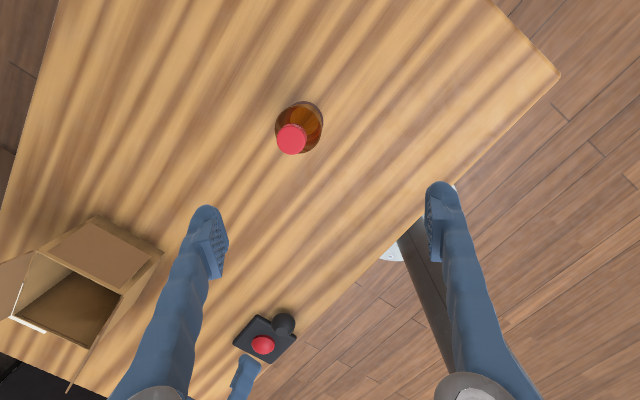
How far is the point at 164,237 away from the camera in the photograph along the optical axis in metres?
0.58

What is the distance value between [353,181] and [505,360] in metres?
0.46

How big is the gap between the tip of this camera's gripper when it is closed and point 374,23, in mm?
376

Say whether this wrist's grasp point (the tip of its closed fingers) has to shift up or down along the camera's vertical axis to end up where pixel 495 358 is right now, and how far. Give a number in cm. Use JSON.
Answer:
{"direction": "down", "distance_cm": 3.1}

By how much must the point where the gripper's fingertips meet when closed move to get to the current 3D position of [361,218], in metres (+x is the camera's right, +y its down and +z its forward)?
(0.081, 0.027, 0.372)

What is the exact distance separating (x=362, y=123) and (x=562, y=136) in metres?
1.25

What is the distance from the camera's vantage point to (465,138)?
48.0 cm

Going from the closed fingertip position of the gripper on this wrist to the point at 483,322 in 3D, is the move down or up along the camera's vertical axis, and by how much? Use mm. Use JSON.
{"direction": "down", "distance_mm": 26}

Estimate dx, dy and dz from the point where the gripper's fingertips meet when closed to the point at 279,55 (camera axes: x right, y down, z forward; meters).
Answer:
(-0.066, -0.239, 0.264)

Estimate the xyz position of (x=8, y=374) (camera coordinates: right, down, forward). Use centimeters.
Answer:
(-150.5, 84.3, 134.0)

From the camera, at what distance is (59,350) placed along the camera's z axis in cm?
73.8

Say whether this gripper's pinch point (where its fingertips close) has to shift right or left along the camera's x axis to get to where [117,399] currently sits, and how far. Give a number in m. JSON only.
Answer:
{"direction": "left", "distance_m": 0.054}

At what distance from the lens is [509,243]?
1.44 m

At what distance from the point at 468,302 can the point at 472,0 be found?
483 millimetres

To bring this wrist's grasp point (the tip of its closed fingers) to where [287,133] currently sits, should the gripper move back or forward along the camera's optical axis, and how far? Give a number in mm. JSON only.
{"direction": "forward", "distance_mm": 142}

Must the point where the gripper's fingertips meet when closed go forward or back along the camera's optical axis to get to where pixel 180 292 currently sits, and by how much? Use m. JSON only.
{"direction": "back", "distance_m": 0.068}

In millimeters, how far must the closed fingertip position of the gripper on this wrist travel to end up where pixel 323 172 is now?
343

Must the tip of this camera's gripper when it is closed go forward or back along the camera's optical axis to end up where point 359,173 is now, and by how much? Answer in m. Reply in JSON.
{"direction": "forward", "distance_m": 0.336}

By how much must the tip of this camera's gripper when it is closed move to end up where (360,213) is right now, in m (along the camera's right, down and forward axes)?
(0.078, 0.017, 0.368)

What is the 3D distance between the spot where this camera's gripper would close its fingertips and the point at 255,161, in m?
0.36
